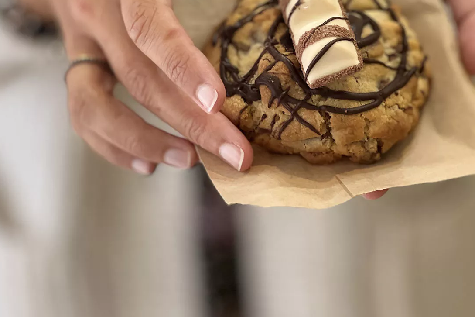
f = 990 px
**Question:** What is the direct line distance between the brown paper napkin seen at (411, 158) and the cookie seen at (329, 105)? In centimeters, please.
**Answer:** 3.9 cm or so.

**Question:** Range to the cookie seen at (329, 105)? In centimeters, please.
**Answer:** It's 39.5 cm away.

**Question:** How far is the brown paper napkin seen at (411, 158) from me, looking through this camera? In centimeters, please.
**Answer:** Roughly 39.7 cm from the viewpoint.

